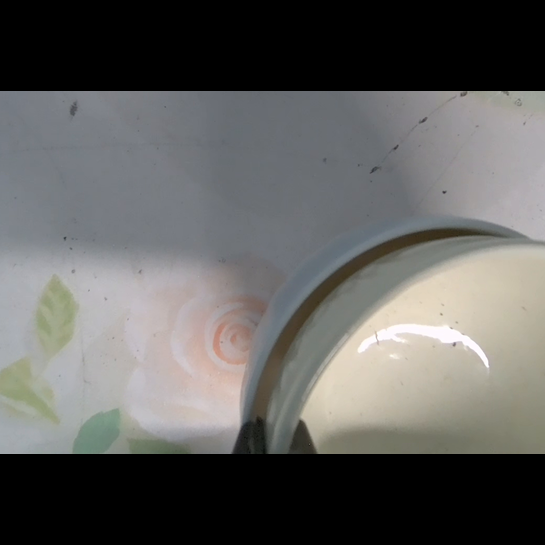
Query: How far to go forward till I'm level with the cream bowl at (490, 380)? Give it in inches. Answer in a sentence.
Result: The remaining forward travel before the fingers are even with the cream bowl at (490, 380) is 1.0 inches.
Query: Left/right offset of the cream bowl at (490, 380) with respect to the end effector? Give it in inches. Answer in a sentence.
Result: The lateral shift required before the jaws line up with the cream bowl at (490, 380) is 3.0 inches to the right.
